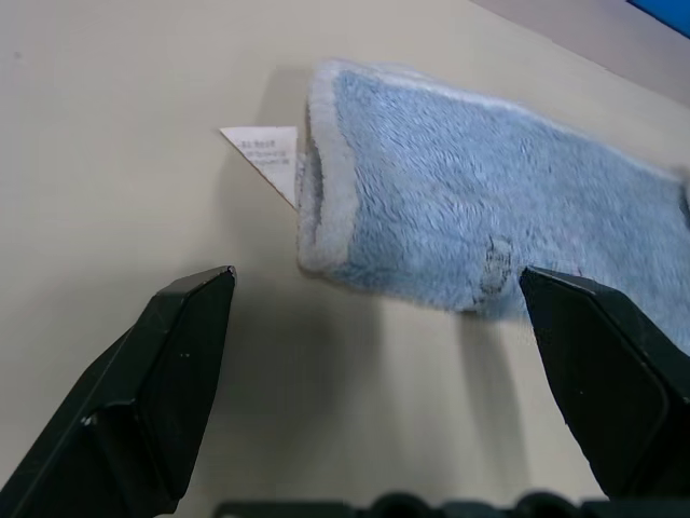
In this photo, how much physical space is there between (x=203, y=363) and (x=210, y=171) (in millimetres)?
65

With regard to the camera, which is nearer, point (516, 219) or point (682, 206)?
point (516, 219)

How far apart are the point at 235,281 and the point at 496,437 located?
0.083 metres

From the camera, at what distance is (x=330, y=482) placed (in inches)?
3.75

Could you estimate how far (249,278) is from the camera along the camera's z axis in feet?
0.363

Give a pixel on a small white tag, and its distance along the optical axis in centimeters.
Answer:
(267, 154), 13.3 centimeters

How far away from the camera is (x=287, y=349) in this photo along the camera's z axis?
0.106m

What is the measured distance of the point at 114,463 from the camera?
0.060 metres

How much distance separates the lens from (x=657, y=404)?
0.199 feet

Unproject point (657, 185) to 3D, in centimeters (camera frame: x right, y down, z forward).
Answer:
(14.4, -3.5, 19.4)

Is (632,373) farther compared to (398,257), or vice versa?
(398,257)

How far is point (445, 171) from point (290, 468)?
0.097 metres

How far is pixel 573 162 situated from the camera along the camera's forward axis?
0.172 m

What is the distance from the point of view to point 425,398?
0.115 m

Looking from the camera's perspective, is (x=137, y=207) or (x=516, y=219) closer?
(x=137, y=207)

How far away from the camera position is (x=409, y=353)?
0.118 metres

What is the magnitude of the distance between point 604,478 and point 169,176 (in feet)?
0.397

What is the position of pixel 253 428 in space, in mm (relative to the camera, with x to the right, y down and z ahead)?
(-20, 37, 94)
